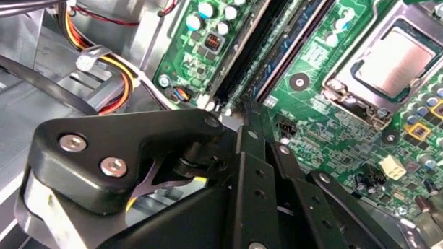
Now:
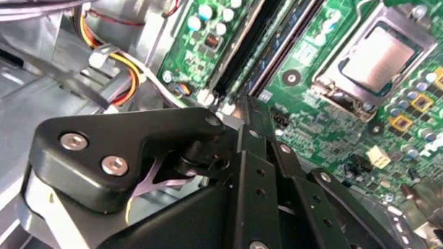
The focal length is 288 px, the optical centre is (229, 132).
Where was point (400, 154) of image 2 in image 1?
[416, 164]
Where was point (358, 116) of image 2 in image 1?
[372, 123]
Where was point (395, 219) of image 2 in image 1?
[409, 232]
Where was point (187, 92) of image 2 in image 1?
[186, 97]
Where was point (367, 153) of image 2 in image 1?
[380, 163]
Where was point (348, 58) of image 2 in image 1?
[362, 61]
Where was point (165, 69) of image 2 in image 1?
[162, 73]
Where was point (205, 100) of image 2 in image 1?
[206, 107]
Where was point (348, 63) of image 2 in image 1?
[362, 66]
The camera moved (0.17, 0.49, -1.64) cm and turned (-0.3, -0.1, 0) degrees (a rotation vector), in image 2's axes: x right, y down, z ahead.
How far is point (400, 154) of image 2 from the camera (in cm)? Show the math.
In image 1: (416, 164)
Lens distortion: small
With the camera's turn undone = (416, 164) rotated by (0.3, 0.1, 0) degrees = (417, 163)
Disparity in x = 417 - 400 = 17 px
Pixels from centre = 417 - 229 = 188 px
Depth = (focal length * move right - pixels from centre * move ahead) / disparity = (288 * 0.17 - 188 * (-1.64)) / 17 = (48.96 - (-308.32)) / 17 = 357.28 / 17 = 21.0 cm
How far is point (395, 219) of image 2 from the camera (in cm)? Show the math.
In image 1: (409, 232)
Lens distortion: small
With the camera's turn undone = (409, 232) rotated by (0.3, 0.1, 0) degrees = (409, 230)
Disparity in x = 409 - 395 = 14 px
Pixels from centre = 409 - 229 = 180 px
Depth = (focal length * move right - pixels from centre * move ahead) / disparity = (288 * 0.17 - 180 * (-1.64)) / 14 = (48.96 - (-295.2)) / 14 = 344.16 / 14 = 24.6 cm
